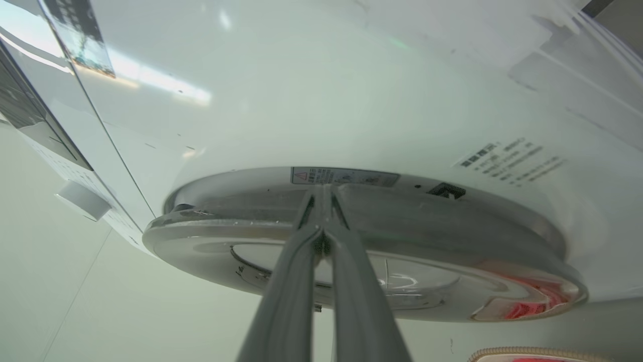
[request] Can you tell if the spot at (312, 25) is more than 2 inches away from the camera? Write 1 for yes and 0 for no.
[reply] 1
[request] Checking: how far is the spot at (37, 146) from the spot at (108, 203)? Use a full sentence.
[reply] The straight-line distance between the spot at (37, 146) and the spot at (108, 203) is 3.8 inches.
[request] Is the spot at (108, 203) more distant from the camera than 8 inches? Write 1 for yes and 0 for no.
[reply] 1
[request] Give me the range from the camera to the spot at (37, 146). Use a full sentence.
[reply] Seen from the camera, the spot at (37, 146) lies at a depth of 8.4 inches.
[request] If you measured from the camera, would the spot at (197, 30) or the spot at (391, 115) be closer? Use a full sentence.
[reply] Checking the spot at (197, 30) against the spot at (391, 115), the one with less depth is the spot at (197, 30).
[request] Quick one: depth of the spot at (238, 100)? Use a full sentence.
[reply] Measured from the camera, the spot at (238, 100) is 5.0 inches away.
